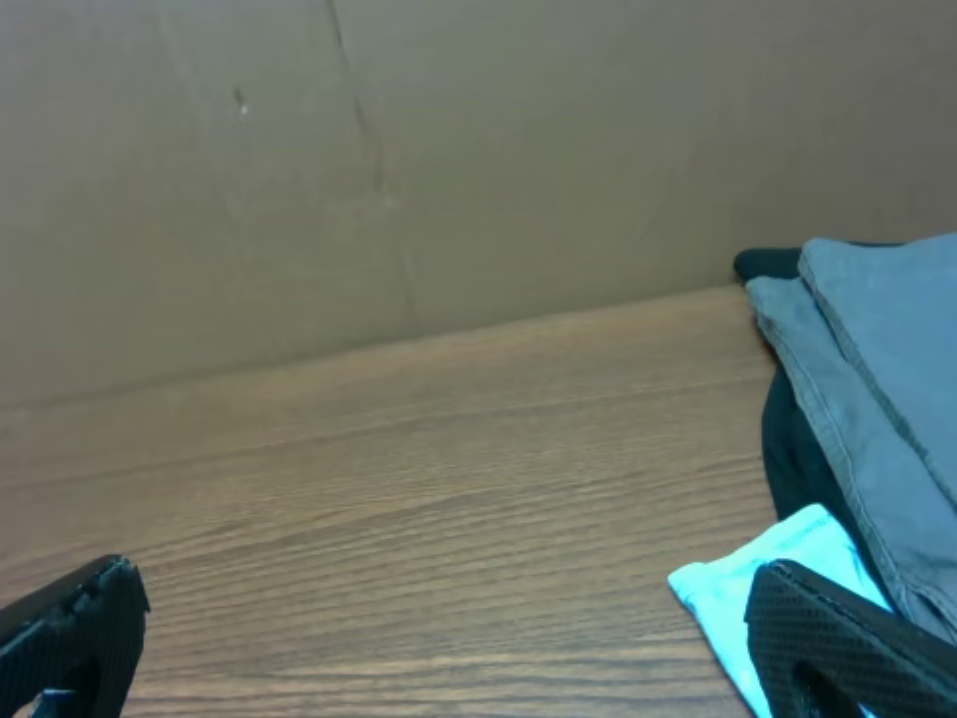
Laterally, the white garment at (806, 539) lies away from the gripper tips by 170 millimeters right.
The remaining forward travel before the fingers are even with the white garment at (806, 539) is 170 millimeters.
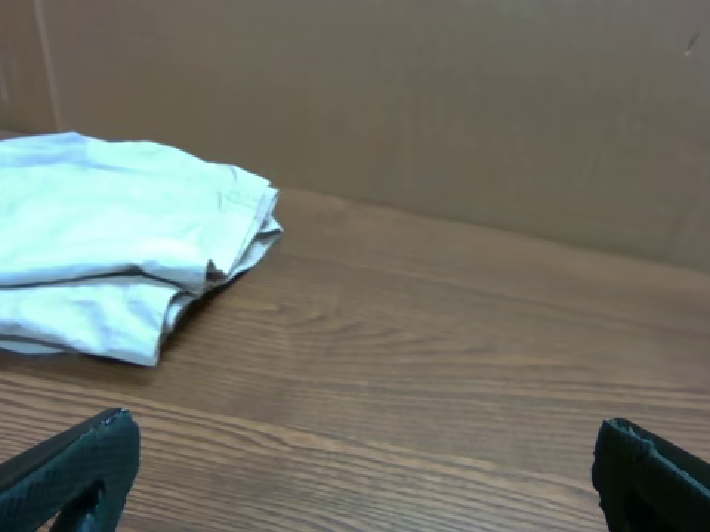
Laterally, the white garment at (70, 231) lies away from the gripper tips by 226 millimeters left.
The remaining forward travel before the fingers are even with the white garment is 264 millimeters.
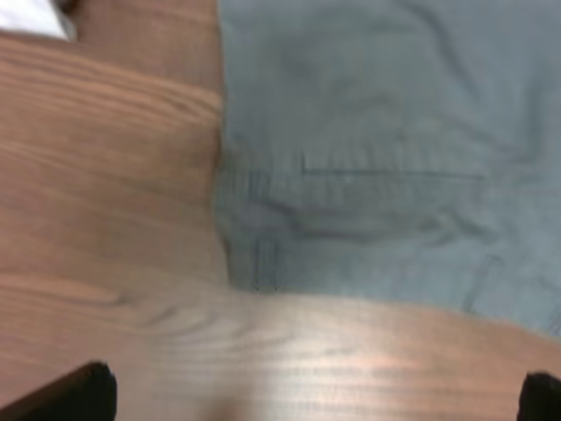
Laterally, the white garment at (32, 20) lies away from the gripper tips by 165 millimeters left.
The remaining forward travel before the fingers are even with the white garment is 202 millimeters.
